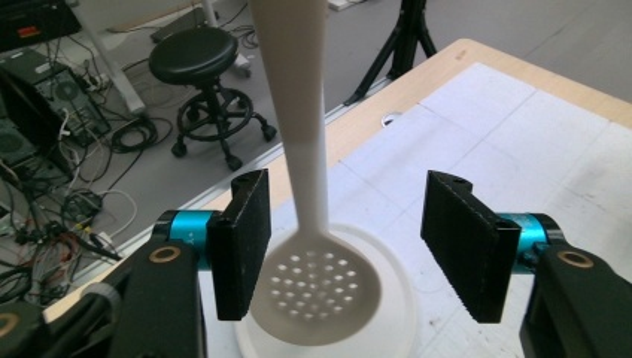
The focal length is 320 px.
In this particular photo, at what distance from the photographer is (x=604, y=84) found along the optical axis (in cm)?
158.6

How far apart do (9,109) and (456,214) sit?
150.9cm

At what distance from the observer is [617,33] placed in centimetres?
185.0

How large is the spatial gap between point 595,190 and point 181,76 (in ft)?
3.65

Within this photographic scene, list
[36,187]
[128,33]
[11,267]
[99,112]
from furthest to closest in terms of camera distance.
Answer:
1. [128,33]
2. [99,112]
3. [36,187]
4. [11,267]

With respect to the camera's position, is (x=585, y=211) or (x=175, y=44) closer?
(x=585, y=211)

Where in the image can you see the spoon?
(309, 215)

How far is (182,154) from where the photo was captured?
1472 mm

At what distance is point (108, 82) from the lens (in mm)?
1763

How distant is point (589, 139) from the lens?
0.52 meters

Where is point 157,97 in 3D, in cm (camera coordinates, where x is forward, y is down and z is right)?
(176.0, -44.5, -86.9)

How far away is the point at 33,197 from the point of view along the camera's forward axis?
4.161 ft

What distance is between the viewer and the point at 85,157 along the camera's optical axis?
57.51 inches

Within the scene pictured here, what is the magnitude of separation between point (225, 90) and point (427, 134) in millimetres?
1171

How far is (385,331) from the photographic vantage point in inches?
13.70

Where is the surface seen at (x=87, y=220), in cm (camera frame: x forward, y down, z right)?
(126.8, 16.2, -90.5)

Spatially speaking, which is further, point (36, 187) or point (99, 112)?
point (99, 112)

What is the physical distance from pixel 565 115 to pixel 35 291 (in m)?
1.58
